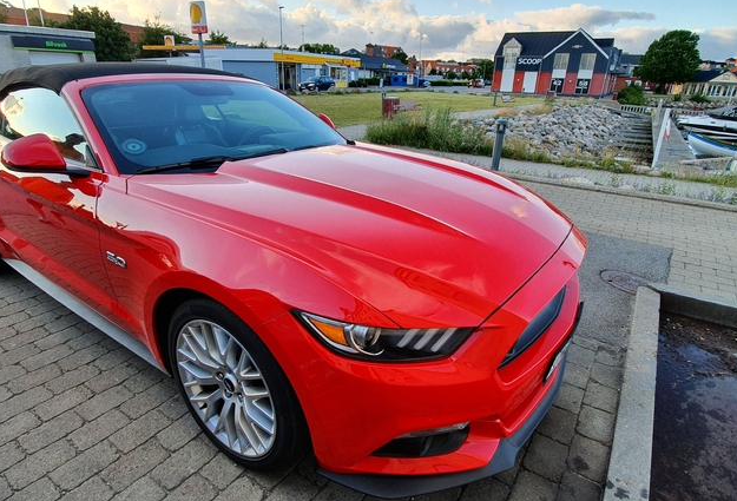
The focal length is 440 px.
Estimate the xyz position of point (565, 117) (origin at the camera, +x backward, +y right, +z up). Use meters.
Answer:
(-25.77, 11.45, 7.75)

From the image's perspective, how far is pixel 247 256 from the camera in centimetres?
168

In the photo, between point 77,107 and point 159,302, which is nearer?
point 159,302

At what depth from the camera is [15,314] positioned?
326cm

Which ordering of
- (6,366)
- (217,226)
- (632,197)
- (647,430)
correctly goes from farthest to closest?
1. (632,197)
2. (6,366)
3. (647,430)
4. (217,226)

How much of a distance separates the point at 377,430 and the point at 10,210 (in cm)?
307

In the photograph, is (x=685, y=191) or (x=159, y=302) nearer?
(x=159, y=302)

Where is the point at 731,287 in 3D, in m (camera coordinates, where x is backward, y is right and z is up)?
(-4.04, 3.31, -0.33)

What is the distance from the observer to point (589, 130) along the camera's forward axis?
25.4 metres

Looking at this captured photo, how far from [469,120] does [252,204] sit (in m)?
13.3

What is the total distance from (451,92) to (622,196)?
55022 millimetres

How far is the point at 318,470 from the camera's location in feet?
5.55

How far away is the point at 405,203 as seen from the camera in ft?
6.79

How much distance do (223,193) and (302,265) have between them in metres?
0.68

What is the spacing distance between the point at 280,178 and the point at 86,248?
1.13 meters

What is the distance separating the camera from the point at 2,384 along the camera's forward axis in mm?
2525

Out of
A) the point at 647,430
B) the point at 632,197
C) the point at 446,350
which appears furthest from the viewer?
the point at 632,197

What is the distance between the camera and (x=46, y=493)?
6.18 ft

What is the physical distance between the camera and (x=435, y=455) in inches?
61.8

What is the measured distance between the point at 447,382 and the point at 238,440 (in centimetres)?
104

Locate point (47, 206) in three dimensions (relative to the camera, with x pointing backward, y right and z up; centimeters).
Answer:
(-260, -187, 25)

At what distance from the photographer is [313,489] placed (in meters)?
1.93

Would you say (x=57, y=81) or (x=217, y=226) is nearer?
(x=217, y=226)
